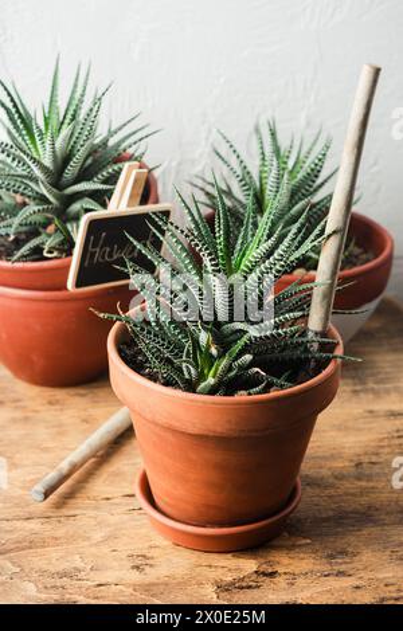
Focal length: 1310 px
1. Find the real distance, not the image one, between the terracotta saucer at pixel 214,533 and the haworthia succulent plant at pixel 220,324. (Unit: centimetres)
approximately 10.5 cm
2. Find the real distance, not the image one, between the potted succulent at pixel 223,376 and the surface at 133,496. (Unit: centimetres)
approximately 11.2 cm
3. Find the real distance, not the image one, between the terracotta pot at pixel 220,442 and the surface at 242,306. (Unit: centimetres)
approximately 6.6 cm
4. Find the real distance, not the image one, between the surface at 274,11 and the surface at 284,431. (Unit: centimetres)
approximately 37.3 cm
